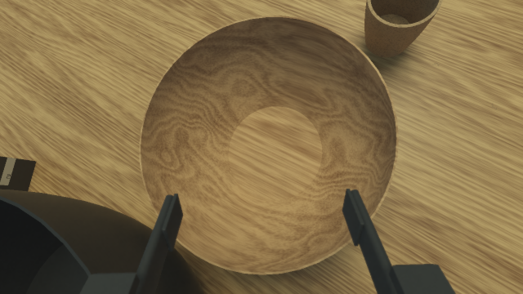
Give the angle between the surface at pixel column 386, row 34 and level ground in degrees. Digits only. 86
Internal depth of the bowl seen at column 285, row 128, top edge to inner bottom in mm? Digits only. 64
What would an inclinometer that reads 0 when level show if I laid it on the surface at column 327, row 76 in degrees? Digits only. 57
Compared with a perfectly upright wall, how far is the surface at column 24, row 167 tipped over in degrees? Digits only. 0
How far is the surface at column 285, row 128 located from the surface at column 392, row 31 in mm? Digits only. 104
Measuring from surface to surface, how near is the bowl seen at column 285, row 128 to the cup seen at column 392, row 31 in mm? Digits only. 34
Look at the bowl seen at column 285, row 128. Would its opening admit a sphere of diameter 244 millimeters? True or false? false
